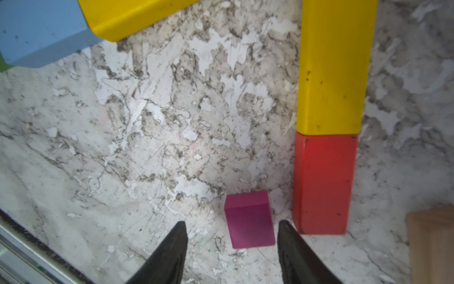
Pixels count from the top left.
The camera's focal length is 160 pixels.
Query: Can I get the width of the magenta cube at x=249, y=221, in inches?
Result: Best guess: 1.2 in.
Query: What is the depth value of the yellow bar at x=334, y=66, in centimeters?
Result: Approximately 7.9 cm.
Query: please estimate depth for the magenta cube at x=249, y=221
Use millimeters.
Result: It's 104 mm away.
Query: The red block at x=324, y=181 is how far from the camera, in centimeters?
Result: About 9.3 cm.
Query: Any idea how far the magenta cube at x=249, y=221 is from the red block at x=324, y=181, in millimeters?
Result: About 52 mm apart.
